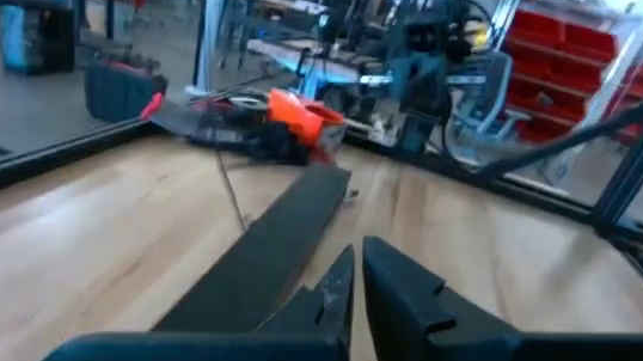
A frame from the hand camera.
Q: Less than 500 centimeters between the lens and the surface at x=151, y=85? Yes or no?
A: Yes
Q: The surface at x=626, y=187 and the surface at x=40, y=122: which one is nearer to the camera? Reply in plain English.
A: Out of the surface at x=626, y=187 and the surface at x=40, y=122, closest to the camera is the surface at x=626, y=187.
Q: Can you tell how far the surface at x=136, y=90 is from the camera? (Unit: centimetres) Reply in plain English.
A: The camera's distance to the surface at x=136, y=90 comes out to 283.1 centimeters.
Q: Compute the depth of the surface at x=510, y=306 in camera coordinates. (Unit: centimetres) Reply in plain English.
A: The camera's distance to the surface at x=510, y=306 comes out to 39.5 centimeters.
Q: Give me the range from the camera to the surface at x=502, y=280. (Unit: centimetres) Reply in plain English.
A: Relative to the camera, the surface at x=502, y=280 sits at a depth of 43.7 centimeters.
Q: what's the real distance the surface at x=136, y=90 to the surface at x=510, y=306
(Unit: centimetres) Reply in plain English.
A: The distance from the surface at x=136, y=90 to the surface at x=510, y=306 is 298.8 centimeters.
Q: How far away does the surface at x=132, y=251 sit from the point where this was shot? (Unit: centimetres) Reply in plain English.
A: Seen from the camera, the surface at x=132, y=251 lies at a depth of 33.6 centimeters.
